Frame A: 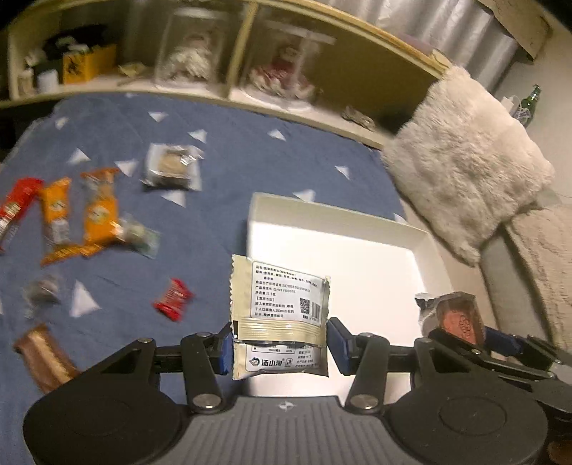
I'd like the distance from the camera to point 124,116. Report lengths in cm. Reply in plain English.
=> The estimated depth of point 124,116 from the camera is 40.5 cm.
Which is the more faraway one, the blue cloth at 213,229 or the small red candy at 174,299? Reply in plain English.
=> Of the blue cloth at 213,229 and the small red candy at 174,299, the camera is farther from the blue cloth.
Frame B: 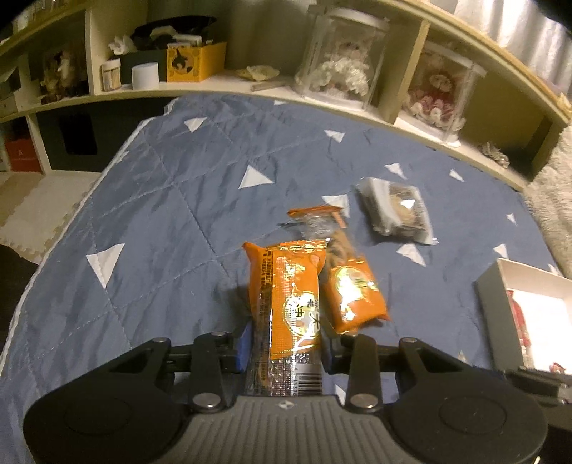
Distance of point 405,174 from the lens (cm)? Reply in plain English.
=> From the lens, point 405,174 is about 37.8 cm away.
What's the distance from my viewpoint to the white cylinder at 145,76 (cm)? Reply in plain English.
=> In this image, the depth of the white cylinder at 145,76 is roughly 43.3 cm.
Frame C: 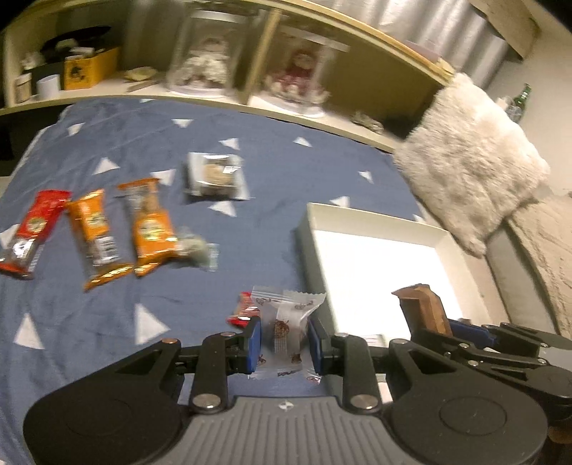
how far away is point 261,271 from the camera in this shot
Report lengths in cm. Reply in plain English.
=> The depth of point 261,271 is 34.2 cm.
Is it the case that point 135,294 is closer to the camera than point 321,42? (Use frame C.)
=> Yes
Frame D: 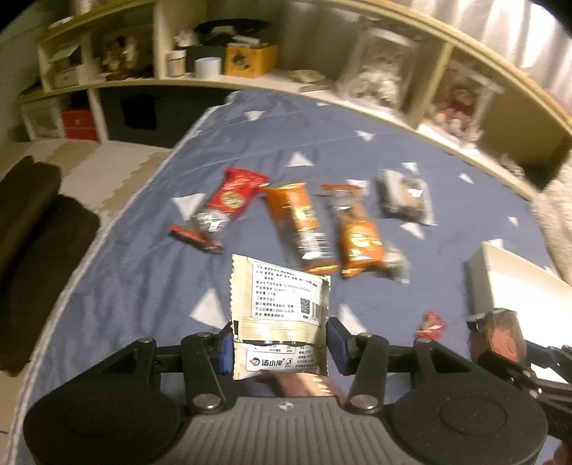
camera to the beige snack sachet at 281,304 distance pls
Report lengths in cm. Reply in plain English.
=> The camera's distance to the beige snack sachet at 281,304 comes out to 13.5 cm.
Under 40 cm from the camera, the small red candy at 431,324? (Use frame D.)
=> Yes
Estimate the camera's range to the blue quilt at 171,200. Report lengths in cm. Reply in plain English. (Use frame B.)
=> In camera coordinates, the blue quilt at 171,200 has a depth of 25.7 cm.
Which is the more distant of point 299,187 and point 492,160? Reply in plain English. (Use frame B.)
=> Of point 299,187 and point 492,160, the more remote from the camera is point 492,160.
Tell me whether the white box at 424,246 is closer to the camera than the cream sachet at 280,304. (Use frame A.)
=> No
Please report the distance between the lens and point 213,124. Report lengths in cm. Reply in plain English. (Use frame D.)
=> The distance from the camera to point 213,124 is 42.8 cm.
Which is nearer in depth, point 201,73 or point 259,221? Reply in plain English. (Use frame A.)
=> Comparing point 201,73 and point 259,221, the smaller distance from the camera belongs to point 259,221.
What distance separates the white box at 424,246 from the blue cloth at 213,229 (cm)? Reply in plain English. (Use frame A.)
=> Between the white box at 424,246 and the blue cloth at 213,229, the distance is 36.7 cm.
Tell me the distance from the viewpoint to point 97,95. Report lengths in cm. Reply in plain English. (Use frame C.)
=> Seen from the camera, point 97,95 lies at a depth of 42.7 cm.
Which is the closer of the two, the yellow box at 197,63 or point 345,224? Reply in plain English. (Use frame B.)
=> Out of the yellow box at 197,63 and point 345,224, closest to the camera is point 345,224.
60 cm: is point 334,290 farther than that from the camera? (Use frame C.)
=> No
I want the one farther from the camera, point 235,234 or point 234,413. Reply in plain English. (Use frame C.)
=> Comparing how far point 235,234 and point 234,413 are from the camera, the farther is point 235,234.
